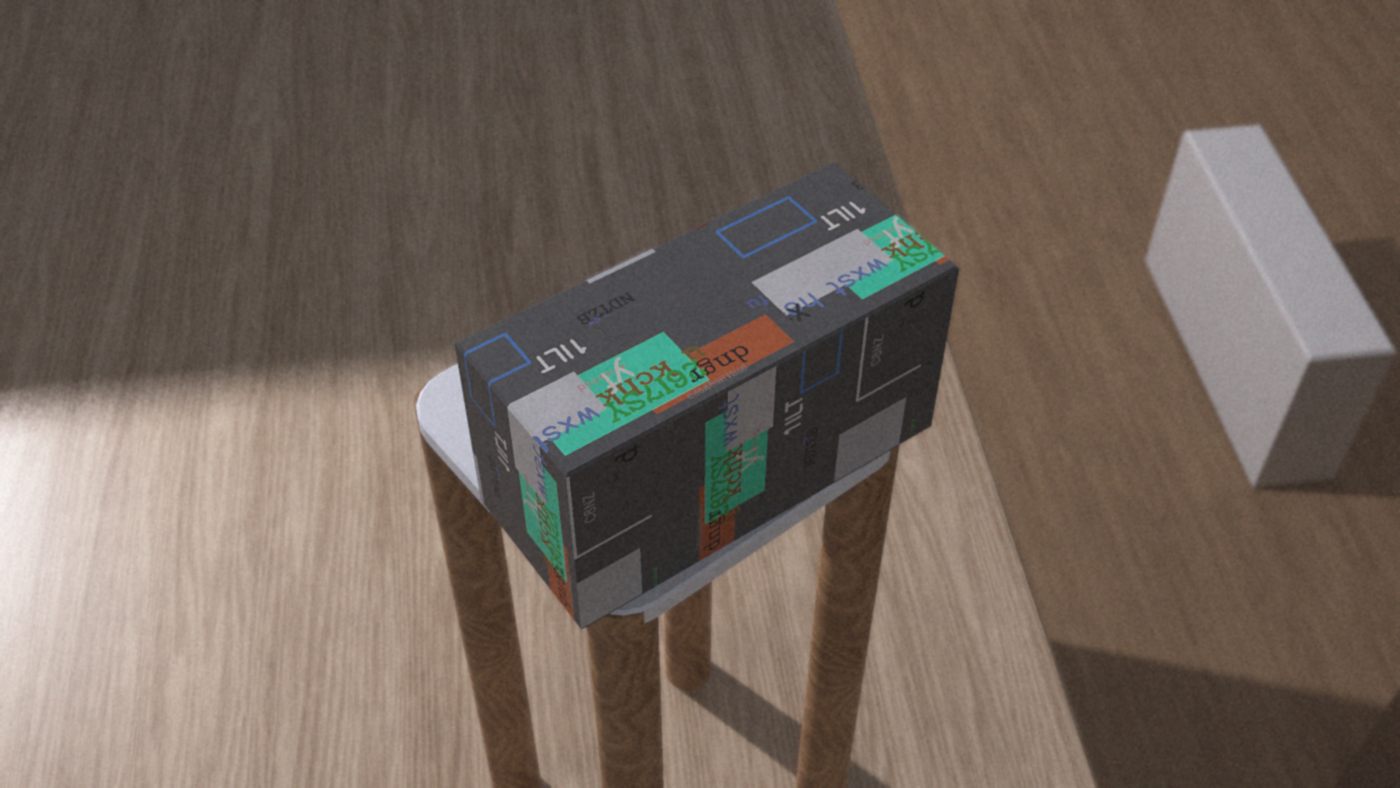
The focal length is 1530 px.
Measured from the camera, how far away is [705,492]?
410 mm

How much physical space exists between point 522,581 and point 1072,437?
1.323 meters

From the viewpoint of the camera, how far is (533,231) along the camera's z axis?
2.955 ft

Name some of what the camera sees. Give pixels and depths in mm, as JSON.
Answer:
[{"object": "box", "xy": [705, 386], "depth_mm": 386}]

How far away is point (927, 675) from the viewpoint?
2.303 feet

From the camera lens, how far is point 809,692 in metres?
0.577

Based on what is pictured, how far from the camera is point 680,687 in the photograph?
696 mm

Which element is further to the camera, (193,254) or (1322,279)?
(1322,279)

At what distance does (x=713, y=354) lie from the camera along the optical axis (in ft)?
1.290

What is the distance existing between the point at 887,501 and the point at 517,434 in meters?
0.147

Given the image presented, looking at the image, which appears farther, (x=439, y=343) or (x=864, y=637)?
(x=439, y=343)

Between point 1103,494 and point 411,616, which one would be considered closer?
point 411,616

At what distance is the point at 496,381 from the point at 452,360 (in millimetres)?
453

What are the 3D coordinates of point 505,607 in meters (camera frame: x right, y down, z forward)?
(-0.070, 0.076, 0.549)

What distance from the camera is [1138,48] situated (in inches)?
97.76

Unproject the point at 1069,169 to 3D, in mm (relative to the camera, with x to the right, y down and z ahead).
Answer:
(550, -334, 2282)

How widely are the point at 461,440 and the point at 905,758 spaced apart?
30.4cm

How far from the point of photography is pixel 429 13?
1.046m
